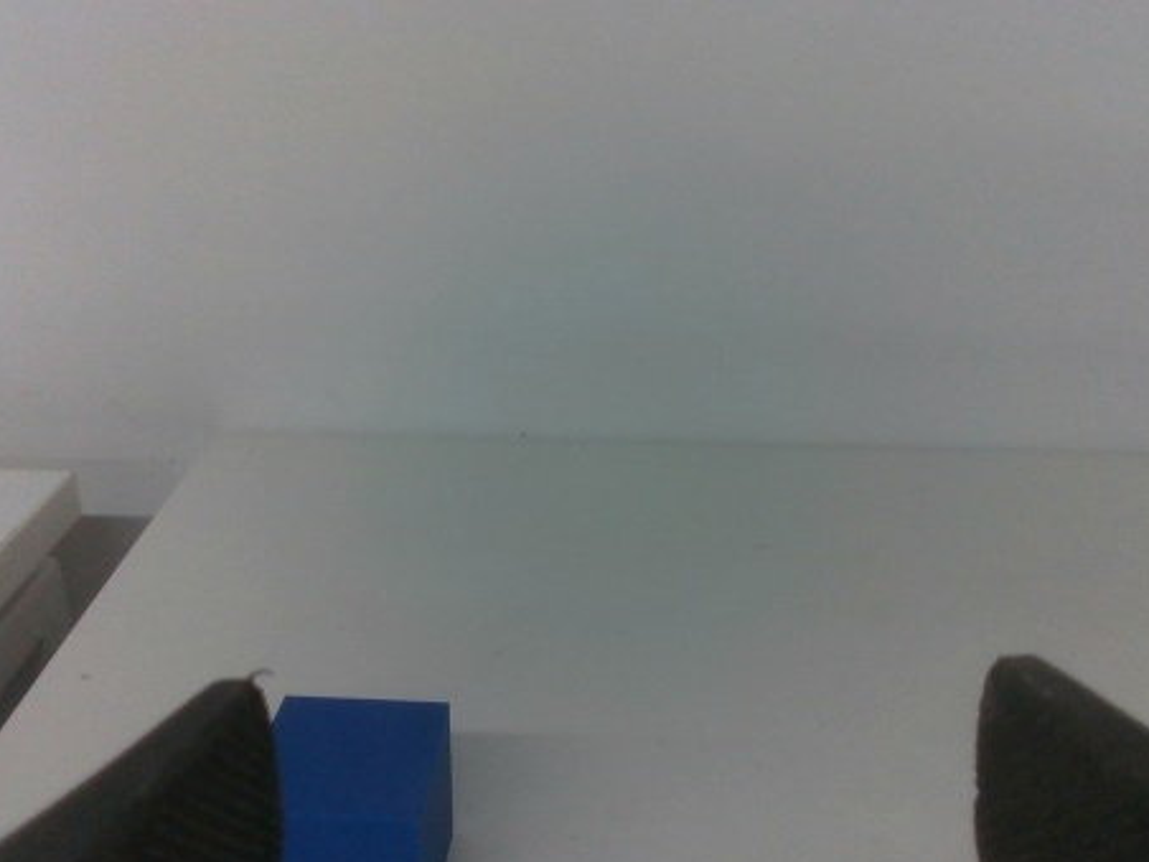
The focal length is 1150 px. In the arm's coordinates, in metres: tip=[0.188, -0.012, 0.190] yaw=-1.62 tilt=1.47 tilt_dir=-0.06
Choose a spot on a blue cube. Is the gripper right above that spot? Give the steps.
Blue cube: at (367, 779)
Spot straight below the gripper: below the picture
Error right in the picture ≈ -0.056 m
Error up in the picture ≈ 0.150 m
Picture right, in the arm's axes = (cos(yaw), sin(yaw)) = (cos(-1.62), sin(-1.62)) = (-0.049, -0.999)
Picture up, in the arm's axes = (-sin(yaw), cos(yaw)) = (0.999, -0.049)
Move = error right × picture right + error up × picture up = -0.056 × (-0.049, -0.999) + 0.150 × (0.999, -0.049) = (0.153, 0.049) m
Goal = tip + move = (0.188, -0.012) + (0.153, 0.049) = (0.341, 0.037) m
Length of the move = √(0.153² + 0.049²) = 0.161 m
Lined up (within 0.02 m)? 0.161 ≥ 0.02, so no
